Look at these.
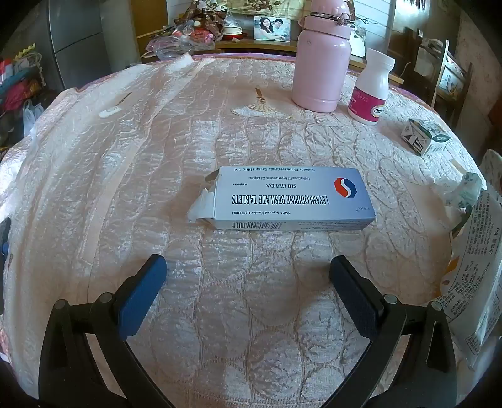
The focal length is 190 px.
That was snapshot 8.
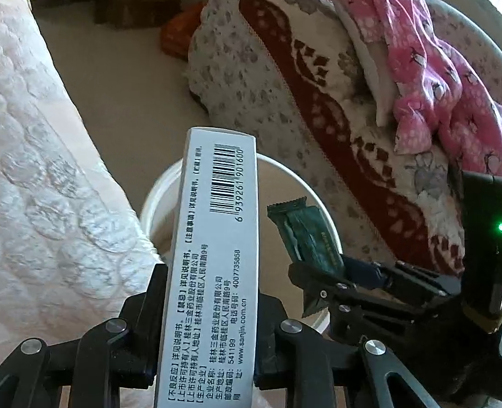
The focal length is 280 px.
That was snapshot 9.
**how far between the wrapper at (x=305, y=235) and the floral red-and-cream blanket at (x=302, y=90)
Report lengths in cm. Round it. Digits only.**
46

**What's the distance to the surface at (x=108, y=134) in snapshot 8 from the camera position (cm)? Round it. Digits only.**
20

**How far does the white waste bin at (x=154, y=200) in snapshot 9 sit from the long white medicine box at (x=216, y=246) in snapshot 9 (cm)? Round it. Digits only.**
22

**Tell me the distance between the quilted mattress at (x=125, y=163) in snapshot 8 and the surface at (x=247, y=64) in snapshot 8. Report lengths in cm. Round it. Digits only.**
37

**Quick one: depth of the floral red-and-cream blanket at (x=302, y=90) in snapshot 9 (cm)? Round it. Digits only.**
57

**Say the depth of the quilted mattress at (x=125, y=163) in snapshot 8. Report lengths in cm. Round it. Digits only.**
16

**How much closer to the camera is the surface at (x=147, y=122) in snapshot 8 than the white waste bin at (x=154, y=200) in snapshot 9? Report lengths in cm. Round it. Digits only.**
9

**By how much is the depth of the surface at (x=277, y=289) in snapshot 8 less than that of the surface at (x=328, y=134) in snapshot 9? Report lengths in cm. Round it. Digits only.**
46

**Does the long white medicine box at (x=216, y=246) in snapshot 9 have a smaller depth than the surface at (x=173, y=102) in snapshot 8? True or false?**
true

